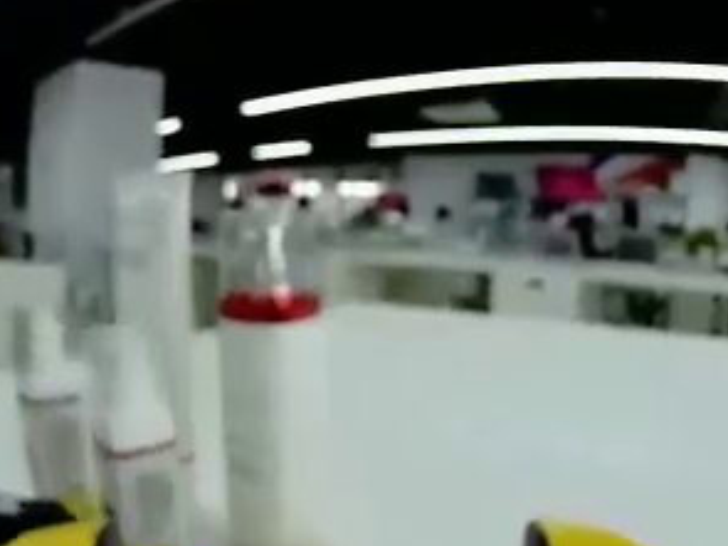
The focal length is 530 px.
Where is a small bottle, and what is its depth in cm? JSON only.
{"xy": [270, 312], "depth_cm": 21.9}
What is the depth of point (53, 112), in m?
3.766
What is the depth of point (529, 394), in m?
0.525
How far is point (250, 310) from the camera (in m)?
0.221
